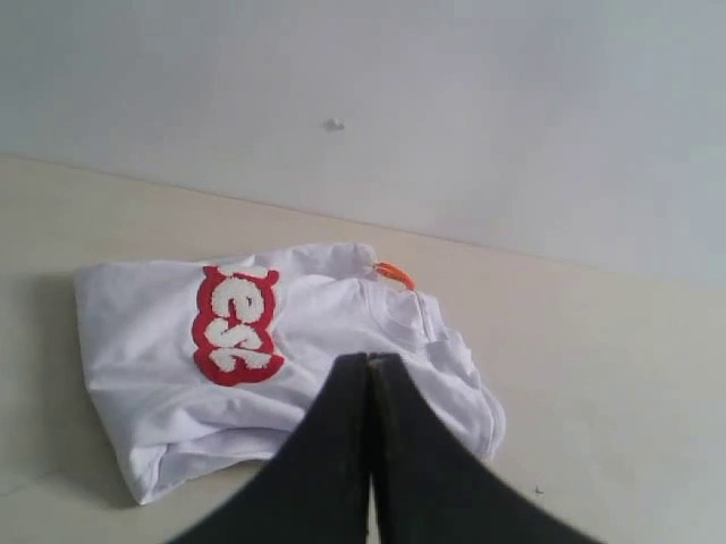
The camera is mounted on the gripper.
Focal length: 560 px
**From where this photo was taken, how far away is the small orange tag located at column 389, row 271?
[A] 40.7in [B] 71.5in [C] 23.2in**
C

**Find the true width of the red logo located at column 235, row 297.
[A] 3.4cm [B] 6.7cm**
B

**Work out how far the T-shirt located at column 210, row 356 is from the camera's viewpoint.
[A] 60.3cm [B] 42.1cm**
B

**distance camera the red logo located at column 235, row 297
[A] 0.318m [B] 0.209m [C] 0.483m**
C

